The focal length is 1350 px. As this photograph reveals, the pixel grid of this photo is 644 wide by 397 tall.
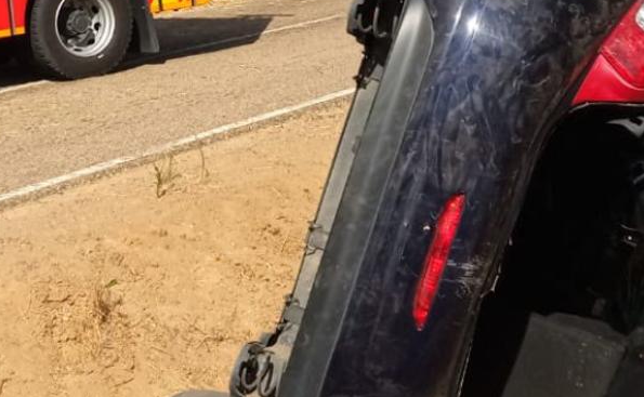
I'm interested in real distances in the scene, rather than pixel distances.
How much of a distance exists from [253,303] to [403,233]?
3757mm

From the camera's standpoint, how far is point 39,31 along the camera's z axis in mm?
12182

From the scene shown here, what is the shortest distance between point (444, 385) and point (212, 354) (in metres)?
3.44

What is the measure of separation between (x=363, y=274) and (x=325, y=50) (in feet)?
32.2

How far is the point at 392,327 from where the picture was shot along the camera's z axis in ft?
11.4

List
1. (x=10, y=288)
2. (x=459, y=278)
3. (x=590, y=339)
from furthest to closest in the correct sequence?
(x=10, y=288)
(x=590, y=339)
(x=459, y=278)

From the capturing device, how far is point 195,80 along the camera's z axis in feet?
39.0

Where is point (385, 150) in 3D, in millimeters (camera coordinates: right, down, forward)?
(165, -124, 3536)

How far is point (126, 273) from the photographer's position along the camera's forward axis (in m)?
6.96

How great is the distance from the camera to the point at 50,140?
9544 millimetres

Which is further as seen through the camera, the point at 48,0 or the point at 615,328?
the point at 48,0

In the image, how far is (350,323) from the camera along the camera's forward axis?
3467 mm

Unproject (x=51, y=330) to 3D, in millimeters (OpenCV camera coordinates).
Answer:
(-1308, 639, 6455)

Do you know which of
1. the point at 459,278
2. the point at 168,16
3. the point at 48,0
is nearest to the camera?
the point at 459,278

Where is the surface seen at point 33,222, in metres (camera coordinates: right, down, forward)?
(-1.60, 0.13, 7.38)

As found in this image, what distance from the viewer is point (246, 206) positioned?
784 centimetres

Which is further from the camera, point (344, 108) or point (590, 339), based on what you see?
point (344, 108)

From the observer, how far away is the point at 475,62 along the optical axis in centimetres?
350

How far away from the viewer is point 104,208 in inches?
299

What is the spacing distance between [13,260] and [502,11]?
3.93 meters

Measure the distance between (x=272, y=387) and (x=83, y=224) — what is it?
3.78 metres

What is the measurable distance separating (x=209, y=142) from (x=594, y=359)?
5233mm
